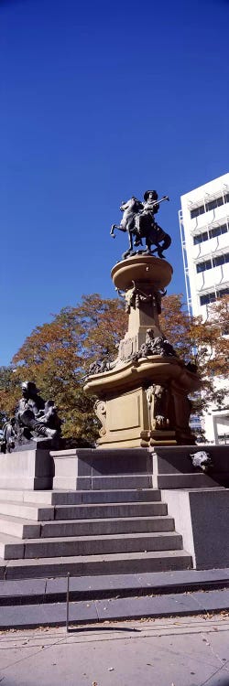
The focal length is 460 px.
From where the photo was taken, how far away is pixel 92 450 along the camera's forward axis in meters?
9.70

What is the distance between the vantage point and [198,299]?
5581cm

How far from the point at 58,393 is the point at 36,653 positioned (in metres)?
19.1

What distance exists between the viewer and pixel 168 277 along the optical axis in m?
14.3

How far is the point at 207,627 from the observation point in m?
5.28

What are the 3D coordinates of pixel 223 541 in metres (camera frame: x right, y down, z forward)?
(1.77, 3.25, 7.45)

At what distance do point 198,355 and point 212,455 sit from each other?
14.7 meters

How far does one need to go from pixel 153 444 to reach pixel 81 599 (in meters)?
5.43

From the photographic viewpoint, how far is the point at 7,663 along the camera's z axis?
4.48 metres

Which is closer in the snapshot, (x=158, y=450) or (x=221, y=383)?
(x=158, y=450)

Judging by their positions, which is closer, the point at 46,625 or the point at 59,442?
the point at 46,625

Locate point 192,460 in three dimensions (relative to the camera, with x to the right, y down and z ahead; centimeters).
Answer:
(171, 257, 999)

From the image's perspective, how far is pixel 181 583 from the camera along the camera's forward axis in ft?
21.2

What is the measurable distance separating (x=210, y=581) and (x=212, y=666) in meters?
2.25

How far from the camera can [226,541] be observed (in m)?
7.46

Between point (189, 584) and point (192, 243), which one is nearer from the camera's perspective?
point (189, 584)

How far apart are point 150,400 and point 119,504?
3.65 metres

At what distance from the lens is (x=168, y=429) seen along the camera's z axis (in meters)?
11.6

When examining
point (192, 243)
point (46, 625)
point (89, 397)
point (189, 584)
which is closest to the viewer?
point (46, 625)

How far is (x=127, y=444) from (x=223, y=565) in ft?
16.8

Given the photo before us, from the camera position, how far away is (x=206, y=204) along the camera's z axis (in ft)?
193

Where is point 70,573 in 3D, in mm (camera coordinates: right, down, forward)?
(-654, 3460, 6871)

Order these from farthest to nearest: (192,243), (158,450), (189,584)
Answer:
(192,243), (158,450), (189,584)
